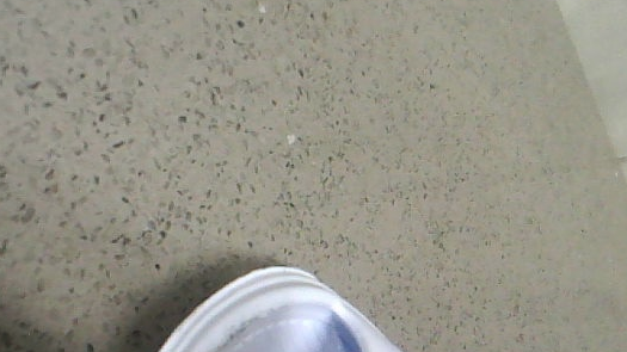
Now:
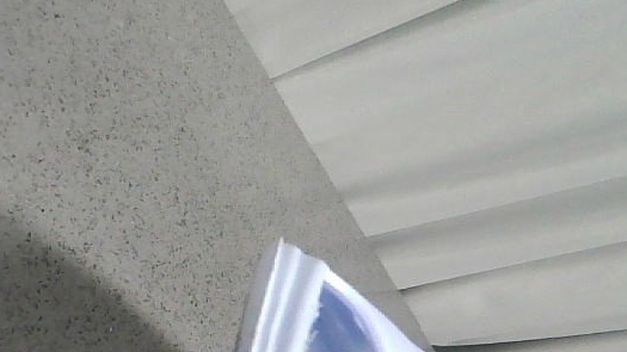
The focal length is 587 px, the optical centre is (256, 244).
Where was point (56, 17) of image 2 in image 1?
[432, 87]
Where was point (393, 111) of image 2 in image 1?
out of view
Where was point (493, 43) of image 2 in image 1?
out of view
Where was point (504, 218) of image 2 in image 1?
out of view
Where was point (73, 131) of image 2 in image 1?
[431, 222]
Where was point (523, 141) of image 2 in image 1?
out of view
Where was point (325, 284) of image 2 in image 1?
moved
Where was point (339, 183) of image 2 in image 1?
out of view
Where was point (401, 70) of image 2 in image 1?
out of view
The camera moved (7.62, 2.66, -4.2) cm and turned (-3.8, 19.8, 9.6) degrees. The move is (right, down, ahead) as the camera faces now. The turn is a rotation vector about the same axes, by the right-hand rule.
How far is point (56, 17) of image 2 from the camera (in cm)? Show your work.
Match in image 1: (432, 87)
Lens distortion: small
Corrected for the turn = (432, 87) rotated by (3.8, -19.8, -9.6) degrees = (195, 40)
Parallax in x = 195 − 56 = 139 px
Pixels from centre = 195 − 256 = -61 px
Depth = (focal length × move right − pixels from centre × move ahead) ÷ parallax = (587 × 7.62 − (-61) × (-4.2)) ÷ 139 = (4472.94 − 256.2) ÷ 139 = 4216.74 ÷ 139 = 30.3 cm
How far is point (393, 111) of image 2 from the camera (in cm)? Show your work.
Match in image 1: out of view, so can't triangulate
Depth by eye ≈ 56.6 cm
